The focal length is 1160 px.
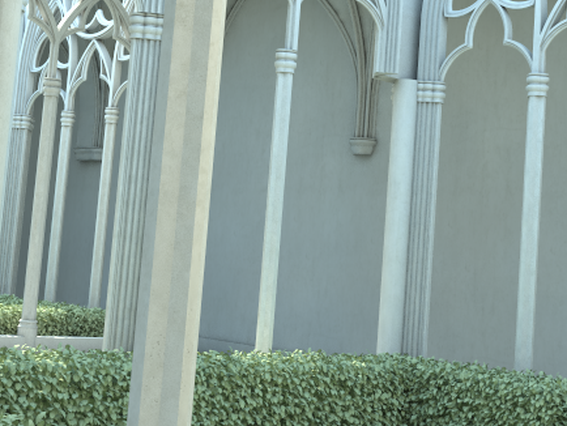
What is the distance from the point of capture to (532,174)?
12497 mm

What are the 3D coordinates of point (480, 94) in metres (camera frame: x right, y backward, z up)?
(3.09, -18.32, 1.87)

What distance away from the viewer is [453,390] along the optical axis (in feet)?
38.4

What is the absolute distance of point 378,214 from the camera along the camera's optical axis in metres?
19.6

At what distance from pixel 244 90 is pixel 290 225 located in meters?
3.00

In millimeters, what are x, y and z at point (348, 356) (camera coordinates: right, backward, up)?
(655, -12043, -1453)

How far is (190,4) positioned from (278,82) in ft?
29.4

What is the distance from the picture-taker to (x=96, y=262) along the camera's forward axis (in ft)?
59.6

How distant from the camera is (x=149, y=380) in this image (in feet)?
10.7

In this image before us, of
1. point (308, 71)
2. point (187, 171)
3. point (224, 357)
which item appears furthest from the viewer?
point (308, 71)

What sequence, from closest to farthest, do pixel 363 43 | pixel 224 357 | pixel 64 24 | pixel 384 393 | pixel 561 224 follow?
pixel 224 357 < pixel 384 393 < pixel 64 24 < pixel 561 224 < pixel 363 43

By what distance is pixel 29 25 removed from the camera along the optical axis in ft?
66.3

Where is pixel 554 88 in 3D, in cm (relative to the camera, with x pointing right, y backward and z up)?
(403, -1735, 186)

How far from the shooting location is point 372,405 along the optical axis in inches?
466

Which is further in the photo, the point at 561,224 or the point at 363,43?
the point at 363,43

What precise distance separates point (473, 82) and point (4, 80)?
47.5ft

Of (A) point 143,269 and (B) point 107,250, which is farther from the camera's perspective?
(B) point 107,250

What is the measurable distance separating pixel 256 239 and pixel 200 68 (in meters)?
18.5

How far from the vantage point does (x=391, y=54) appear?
43.3ft

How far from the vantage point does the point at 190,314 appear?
326 centimetres

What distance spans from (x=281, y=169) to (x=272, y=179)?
15cm

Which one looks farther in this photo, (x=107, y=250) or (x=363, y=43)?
(x=107, y=250)

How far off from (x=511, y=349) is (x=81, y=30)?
7838 millimetres
